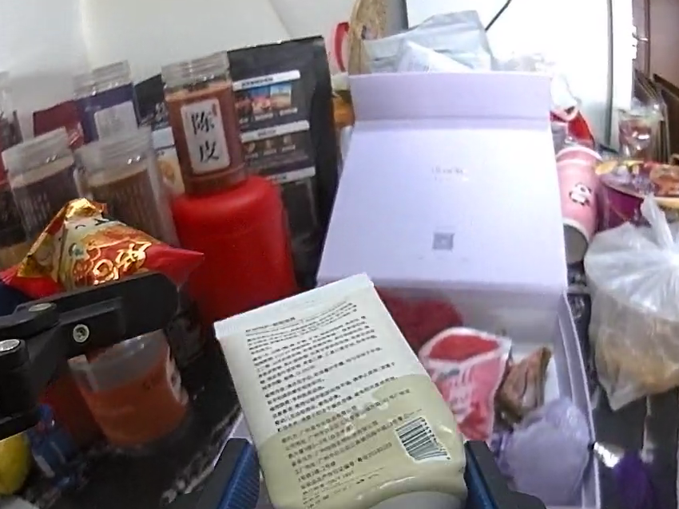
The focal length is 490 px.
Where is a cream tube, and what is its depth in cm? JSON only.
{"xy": [356, 436], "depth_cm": 11.2}
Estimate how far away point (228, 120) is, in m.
0.374
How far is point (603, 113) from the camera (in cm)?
91.0
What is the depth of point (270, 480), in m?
0.111
